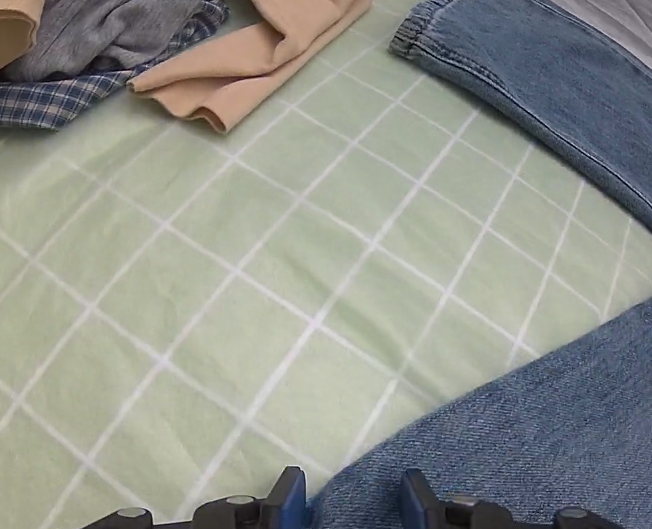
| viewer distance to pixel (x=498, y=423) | 6.6 in. |
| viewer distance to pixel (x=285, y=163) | 9.1 in. |
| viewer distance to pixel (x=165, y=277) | 7.5 in. |
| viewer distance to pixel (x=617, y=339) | 8.1 in. |
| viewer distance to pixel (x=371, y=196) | 9.0 in. |
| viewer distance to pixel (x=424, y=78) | 11.2 in. |
